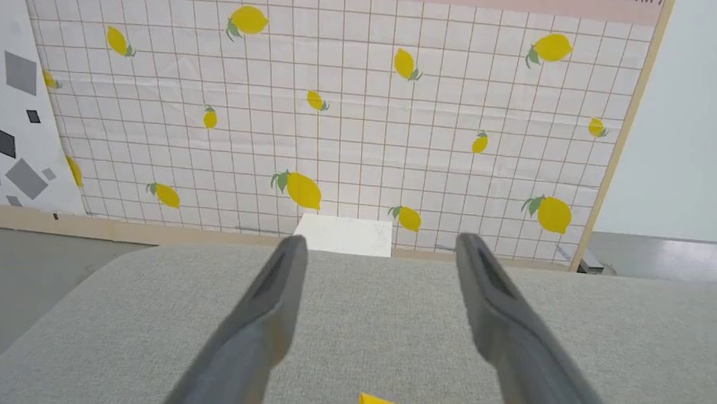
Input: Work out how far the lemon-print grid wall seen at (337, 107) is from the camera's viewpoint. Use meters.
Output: It's about 0.824m away.
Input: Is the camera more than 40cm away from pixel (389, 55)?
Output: Yes
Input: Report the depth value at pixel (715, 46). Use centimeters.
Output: It's about 83.7cm away.
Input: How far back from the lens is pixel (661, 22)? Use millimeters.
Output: Pixel (661, 22) sits about 704mm away.
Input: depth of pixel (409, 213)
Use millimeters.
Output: Pixel (409, 213) sits about 916mm away.
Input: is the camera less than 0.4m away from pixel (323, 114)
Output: No
